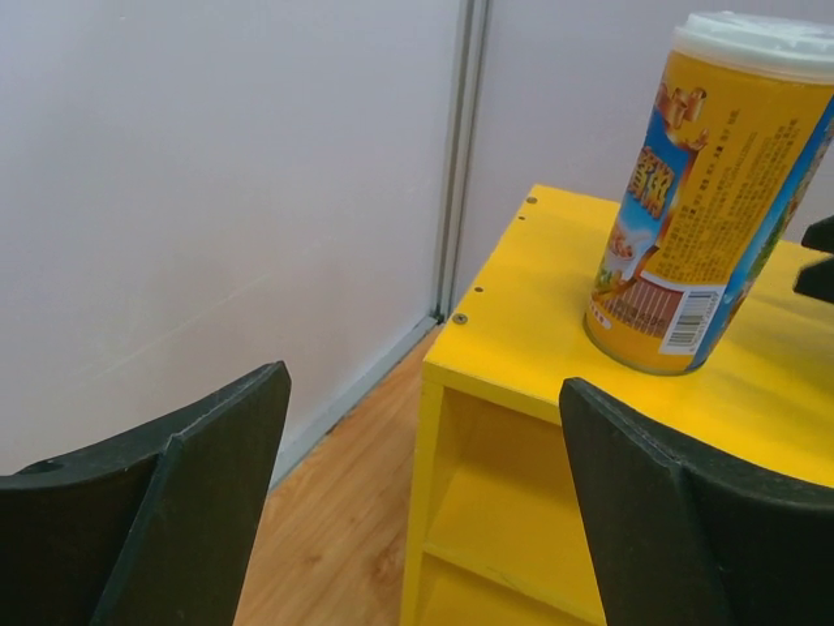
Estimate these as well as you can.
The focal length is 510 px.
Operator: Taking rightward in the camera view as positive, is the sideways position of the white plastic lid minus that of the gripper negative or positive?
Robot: positive
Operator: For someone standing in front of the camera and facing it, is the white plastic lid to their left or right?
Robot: left
